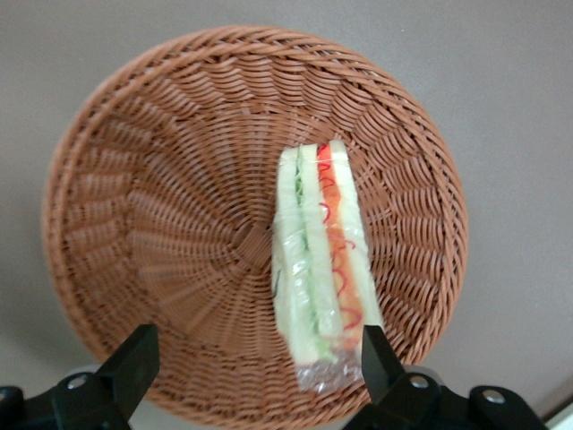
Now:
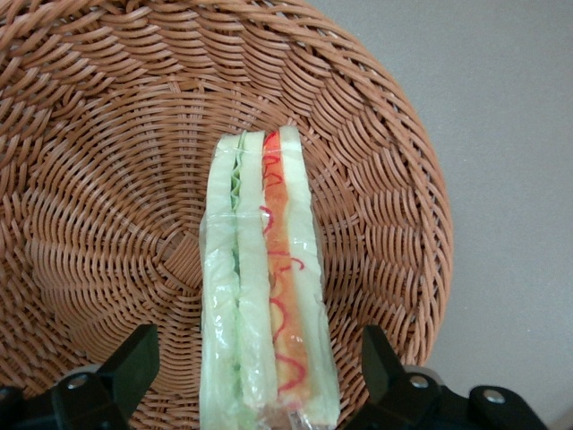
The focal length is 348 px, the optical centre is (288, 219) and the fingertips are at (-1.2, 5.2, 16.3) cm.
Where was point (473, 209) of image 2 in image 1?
[486, 202]
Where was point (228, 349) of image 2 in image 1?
[306, 301]
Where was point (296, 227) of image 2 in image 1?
[348, 217]
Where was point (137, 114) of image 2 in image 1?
[216, 132]
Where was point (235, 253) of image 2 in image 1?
[304, 237]
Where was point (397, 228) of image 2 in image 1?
[423, 219]
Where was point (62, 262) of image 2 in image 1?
[156, 248]
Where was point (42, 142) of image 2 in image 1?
[143, 156]
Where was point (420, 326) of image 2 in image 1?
[442, 296]
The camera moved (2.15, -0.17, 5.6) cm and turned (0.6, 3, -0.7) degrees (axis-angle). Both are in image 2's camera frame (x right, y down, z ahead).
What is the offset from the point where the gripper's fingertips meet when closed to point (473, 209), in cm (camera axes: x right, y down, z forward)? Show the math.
Same point in image 1: (486, 202)
Lens distortion: small
Without the rotation = (486, 202) rotated by (-0.6, -3, 0.7) degrees = (463, 208)
Shift in x = 463 - 473 = -10 px
Pixels from centre = 463 - 288 = 175 px
Depth = (focal length * move right - pixels from centre * move ahead) / shift = (348 * 2.15 - 175 * 5.6) / (-10) = (748.2 - 980) / (-10) = -231.8 / (-10) = 23.2 cm
Right of the camera = (x - centre x) * depth / focal length = (473 - 288) * 23.2 / 348 = 12.3 cm
Down from the camera = (y - centre y) * depth / focal length = (209 - 219) * 23.2 / 348 = -0.7 cm
From the fingertips = (right, down, depth) - fingertips = (12.3, -0.7, 23.2) - (-1.2, 5.2, 16.3) = (13.5, -5.9, 6.9) cm
Between the fingers? no
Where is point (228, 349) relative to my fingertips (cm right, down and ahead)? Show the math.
Same point in image 1: (306, 301)
Lens distortion: small
Without the rotation = (306, 301) rotated by (-0.6, -3, 0.7) degrees = (287, 305)
Shift in x = 287 - 228 = 59 px
Pixels from centre = 287 - 288 = -1 px
Depth = (focal length * move right - pixels from centre * move ahead) / shift = (348 * 2.15 - (-1) * 5.6) / 59 = (748.2 - (-5.6)) / 59 = 753.8 / 59 = 12.8 cm
Right of the camera = (x - centre x) * depth / focal length = (228 - 288) * 12.8 / 348 = -2.2 cm
Down from the camera = (y - centre y) * depth / focal length = (349 - 219) * 12.8 / 348 = 4.8 cm
From the fingertips = (right, down, depth) - fingertips = (-2.2, 4.8, 12.8) - (-1.2, 5.2, 16.3) = (-1.0, -0.4, -3.5) cm
Between the fingers? maybe
